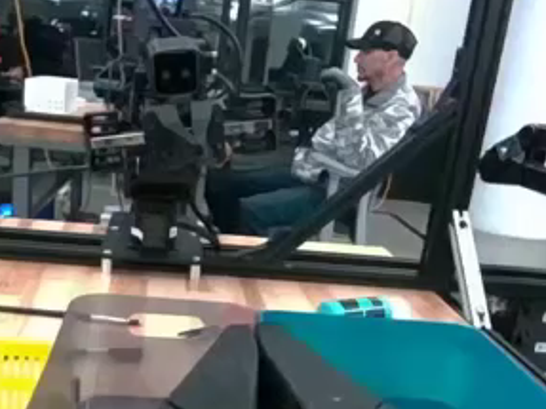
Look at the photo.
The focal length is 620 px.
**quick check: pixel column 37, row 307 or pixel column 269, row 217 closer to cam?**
pixel column 37, row 307

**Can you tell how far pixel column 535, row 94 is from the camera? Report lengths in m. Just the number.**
4.11

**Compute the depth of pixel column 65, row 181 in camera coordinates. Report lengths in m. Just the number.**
2.92

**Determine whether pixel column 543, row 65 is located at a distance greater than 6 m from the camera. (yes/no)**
no

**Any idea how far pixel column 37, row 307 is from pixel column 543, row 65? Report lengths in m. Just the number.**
4.07

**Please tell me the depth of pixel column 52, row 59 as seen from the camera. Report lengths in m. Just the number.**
4.24

